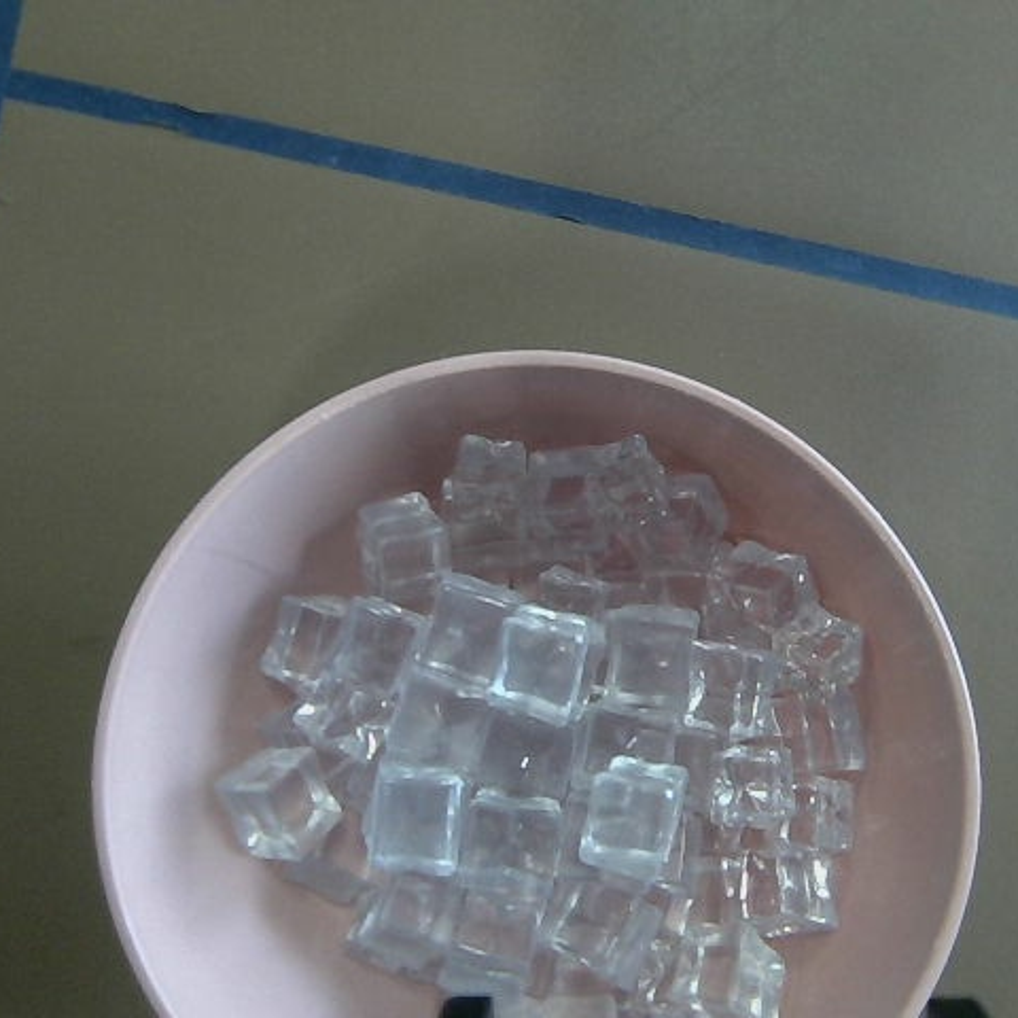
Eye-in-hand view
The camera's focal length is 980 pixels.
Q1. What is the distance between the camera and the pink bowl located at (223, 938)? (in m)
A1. 0.25 m

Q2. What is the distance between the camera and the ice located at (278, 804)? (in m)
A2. 0.26 m

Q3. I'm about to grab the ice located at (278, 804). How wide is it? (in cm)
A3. 3 cm

